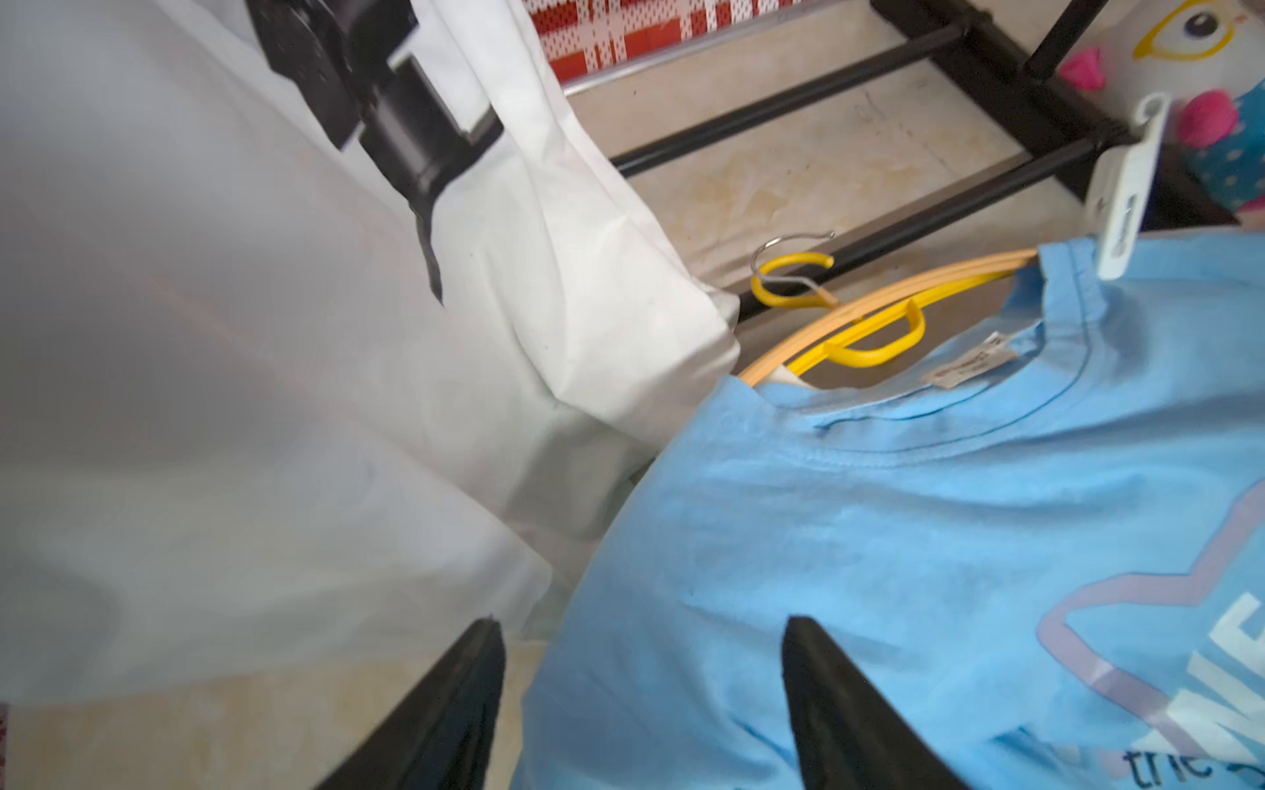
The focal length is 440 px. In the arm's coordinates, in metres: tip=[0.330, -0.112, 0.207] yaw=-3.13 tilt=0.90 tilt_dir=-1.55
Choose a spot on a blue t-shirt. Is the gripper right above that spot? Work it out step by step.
Blue t-shirt: pixel (1008, 530)
Going straight down, the gripper lands at: (644, 629)
Error right in the picture ≈ 0.130 m
Error up in the picture ≈ 0.028 m
Picture right, in the arm's axes = (cos(yaw), sin(yaw)) = (cos(-3.13), sin(-3.13)) = (-1.000, -0.012)
Picture up, in the arm's axes = (-sin(yaw), cos(yaw)) = (0.012, -1.000)
Move = error right × picture right + error up × picture up = 0.130 × (-1.000, -0.012) + 0.028 × (0.012, -1.000) = (-0.130, -0.030) m
Goal = tip + move = (0.330, -0.112) + (-0.130, -0.030) = (0.200, -0.142) m
Distance to move = √((-0.130)² + (-0.030)²) = 0.133 m
Lined up (within 0.02 m)? 0.133 ≥ 0.02, so no
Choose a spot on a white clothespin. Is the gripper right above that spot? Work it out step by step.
White clothespin: pixel (1122, 179)
Going straight down, the gripper lands at: (644, 629)
Error right in the picture ≈ 0.234 m
Error up in the picture ≈ 0.181 m
Picture right, in the arm's axes = (cos(yaw), sin(yaw)) = (cos(-3.13), sin(-3.13)) = (-1.000, -0.012)
Picture up, in the arm's axes = (-sin(yaw), cos(yaw)) = (0.012, -1.000)
Move = error right × picture right + error up × picture up = 0.234 × (-1.000, -0.012) + 0.181 × (0.012, -1.000) = (-0.232, -0.184) m
Goal = tip + move = (0.330, -0.112) + (-0.232, -0.184) = (0.098, -0.296) m
Distance to move = √((-0.232)² + (-0.184)²) = 0.296 m
Lined up (within 0.02 m)? 0.296 ≥ 0.02, so no
